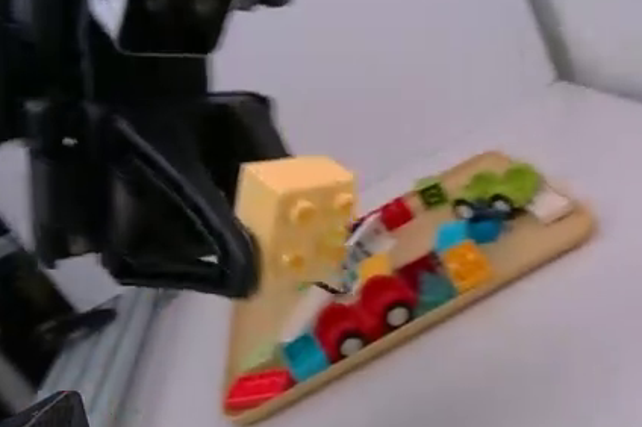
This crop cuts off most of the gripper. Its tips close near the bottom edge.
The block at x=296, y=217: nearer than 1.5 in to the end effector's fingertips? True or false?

False.

